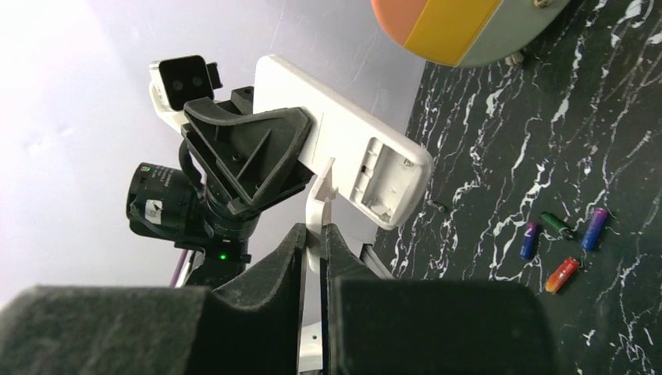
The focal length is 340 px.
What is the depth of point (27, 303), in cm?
3.3
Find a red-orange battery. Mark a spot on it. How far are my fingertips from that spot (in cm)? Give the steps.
Where the fingertips would meet: at (313, 231), depth ≈ 14.9 cm
Red-orange battery: at (557, 279), depth ≈ 34.7 cm
Ahead = object depth - fingertip depth = 34.7 - 14.9 = 19.8 cm
Right of the fingertips ≈ 24.2 cm
Down from the fingertips ≈ 7.4 cm
Total distance = √(ahead² + right² + down²) = √(19.8² + 24.2² + 7.4²) = 32.1 cm
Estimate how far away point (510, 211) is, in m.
0.435
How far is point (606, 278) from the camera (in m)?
0.312
